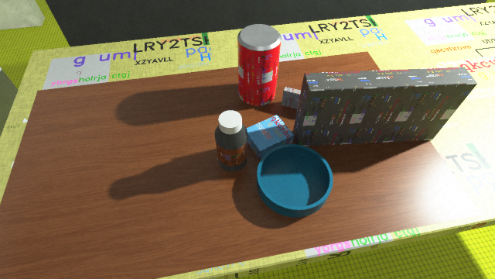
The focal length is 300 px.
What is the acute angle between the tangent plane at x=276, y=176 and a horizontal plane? 0°.
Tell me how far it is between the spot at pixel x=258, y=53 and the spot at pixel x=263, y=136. 5 in.
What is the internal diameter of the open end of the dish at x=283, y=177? 4 in.
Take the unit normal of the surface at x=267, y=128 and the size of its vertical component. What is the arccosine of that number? 0°.
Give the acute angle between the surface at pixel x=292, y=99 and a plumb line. 0°.
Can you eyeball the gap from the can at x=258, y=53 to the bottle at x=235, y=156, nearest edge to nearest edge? 4 in.
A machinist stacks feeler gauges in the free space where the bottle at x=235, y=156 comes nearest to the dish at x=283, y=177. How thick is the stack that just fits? 1 in.
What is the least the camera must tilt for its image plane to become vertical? 52°.
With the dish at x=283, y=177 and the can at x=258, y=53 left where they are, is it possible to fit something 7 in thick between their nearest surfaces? Nope.
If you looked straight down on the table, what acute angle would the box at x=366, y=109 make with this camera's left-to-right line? 4°.
